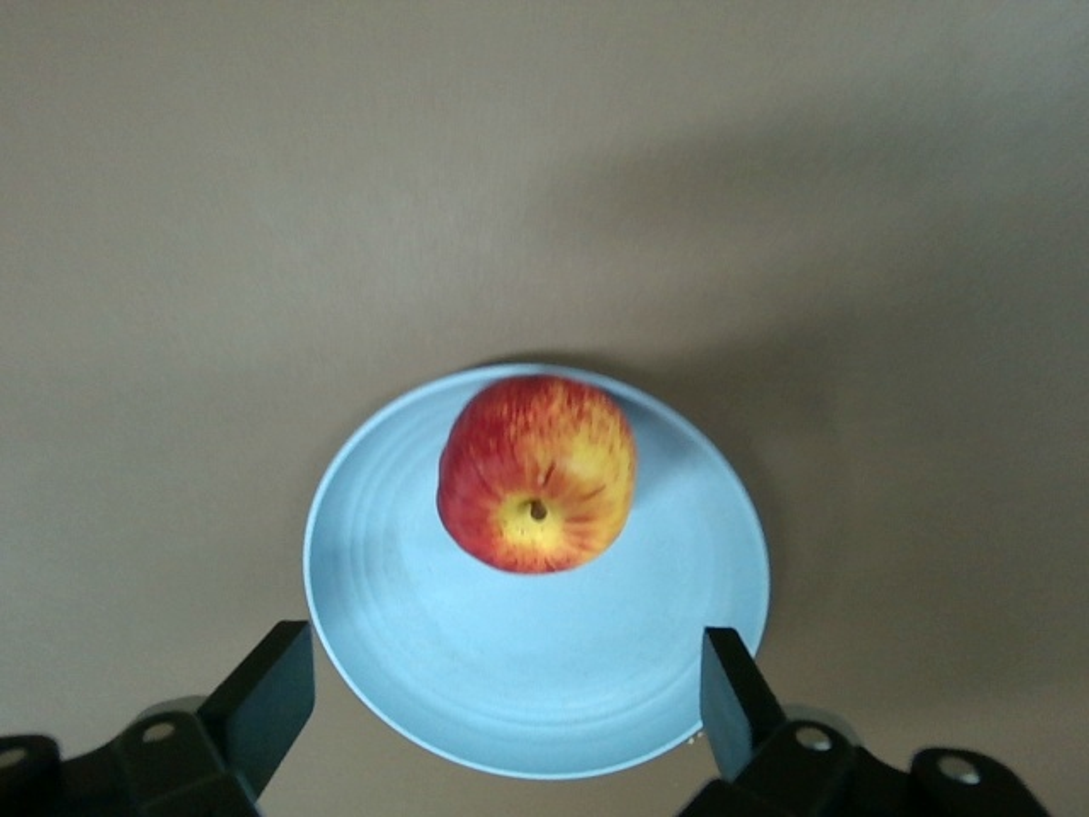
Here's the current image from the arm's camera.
What's the minimum gripper opening that fits around the apple? Report lengths in cm.
Answer: 6.8 cm
Please determine how far apart the light blue plate at (557, 676) and the apple at (538, 455) are. Report lengths in cm.
Answer: 15.1 cm
